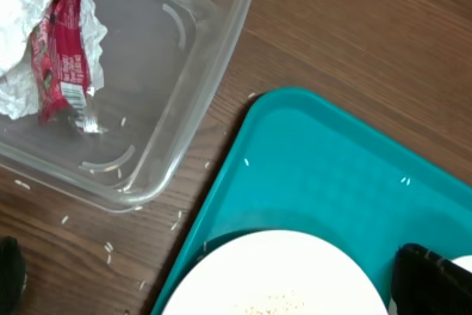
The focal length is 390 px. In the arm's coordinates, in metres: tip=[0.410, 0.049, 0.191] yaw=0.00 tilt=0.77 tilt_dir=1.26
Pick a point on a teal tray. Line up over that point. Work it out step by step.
Teal tray: at (318, 185)
Going straight down, the gripper lands at: (128, 237)
Gap right in the image: about 0.155 m
Gap up in the image: about 0.043 m
Image right, in the arm's axes = (cos(yaw), sin(yaw)) = (cos(0.00), sin(0.00)) = (1.000, 0.000)
Image up, in the arm's axes = (-sin(yaw), cos(yaw)) = (0.000, 1.000)
Move = gap right * image right + gap up * image up = 0.155 * (1.000, 0.000) + 0.043 * (0.000, 1.000) = (0.155, 0.043) m
Target = tip + move = (0.410, 0.049) + (0.155, 0.043) = (0.565, 0.092) m
Distance to move = sqrt(0.155^2 + 0.043^2) = 0.161 m
Lined up before the move (within 0.02 m)? 0.161 >= 0.02, so no
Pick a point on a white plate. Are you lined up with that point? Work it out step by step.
White plate: at (275, 270)
Going straight down, the gripper lands at: (128, 237)
Gap right in the image: about 0.109 m
Gap up in the image: about -0.023 m
Image right, in the arm's axes = (cos(yaw), sin(yaw)) = (cos(0.00), sin(0.00)) = (1.000, 0.000)
Image up, in the arm's axes = (-sin(yaw), cos(yaw)) = (0.000, 1.000)
Move = gap right * image right + gap up * image up = 0.109 * (1.000, 0.000) + (-0.023) * (0.000, 1.000) = (0.109, -0.023) m
Target = tip + move = (0.410, 0.049) + (0.109, -0.023) = (0.519, 0.026) m
Distance to move = sqrt(0.109^2 + (-0.023)^2) = 0.111 m
Lined up (within 0.02 m)? 0.111 >= 0.02, so no
